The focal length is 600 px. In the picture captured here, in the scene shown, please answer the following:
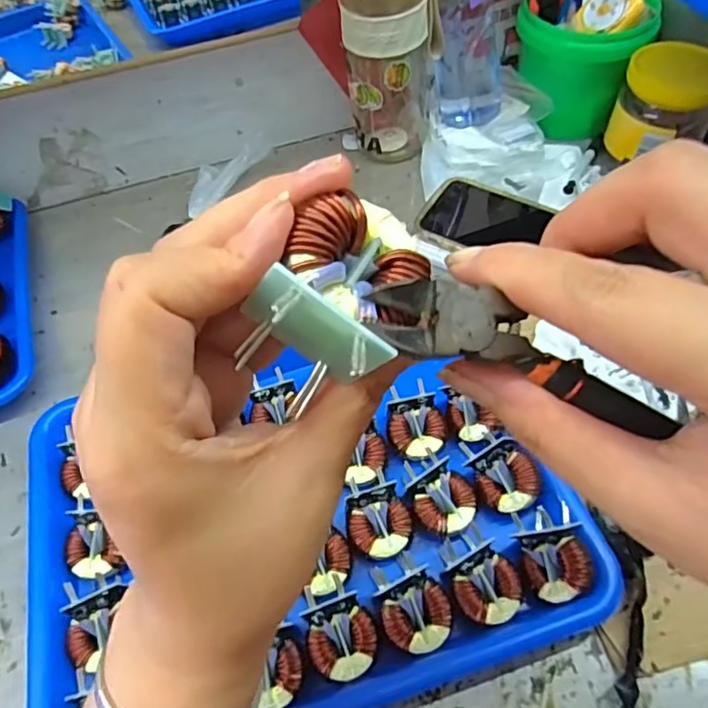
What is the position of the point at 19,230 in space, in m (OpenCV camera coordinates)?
(-0.320, -0.118, 0.554)

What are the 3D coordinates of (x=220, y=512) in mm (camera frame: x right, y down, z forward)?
(-33, 39, 150)

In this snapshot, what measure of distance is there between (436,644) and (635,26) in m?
0.531

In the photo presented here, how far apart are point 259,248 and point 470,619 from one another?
293 mm

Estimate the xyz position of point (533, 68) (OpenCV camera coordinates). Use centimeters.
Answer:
(18.1, -28.8, 58.6)

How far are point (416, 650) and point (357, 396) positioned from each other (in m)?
0.240

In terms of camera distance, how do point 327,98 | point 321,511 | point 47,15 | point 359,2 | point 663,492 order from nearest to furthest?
point 663,492, point 321,511, point 359,2, point 327,98, point 47,15

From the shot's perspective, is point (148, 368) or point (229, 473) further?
point (229, 473)

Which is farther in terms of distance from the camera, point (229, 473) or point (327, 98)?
point (327, 98)

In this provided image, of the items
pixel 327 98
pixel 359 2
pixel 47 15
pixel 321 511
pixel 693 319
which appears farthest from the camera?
pixel 47 15

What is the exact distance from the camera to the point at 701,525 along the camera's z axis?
13.4cm

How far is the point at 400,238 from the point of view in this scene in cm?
15.6

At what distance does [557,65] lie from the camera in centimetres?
56.4

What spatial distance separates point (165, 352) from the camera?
127 mm

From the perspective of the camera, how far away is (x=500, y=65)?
602 millimetres

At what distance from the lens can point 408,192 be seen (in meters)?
0.588

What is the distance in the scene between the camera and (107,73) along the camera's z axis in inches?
20.14

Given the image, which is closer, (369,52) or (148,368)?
(148,368)

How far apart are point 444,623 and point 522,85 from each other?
50.6 cm

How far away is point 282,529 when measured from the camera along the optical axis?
162 mm

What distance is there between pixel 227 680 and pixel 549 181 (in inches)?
19.83

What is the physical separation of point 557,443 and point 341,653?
0.818 feet

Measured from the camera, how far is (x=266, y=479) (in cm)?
15.6
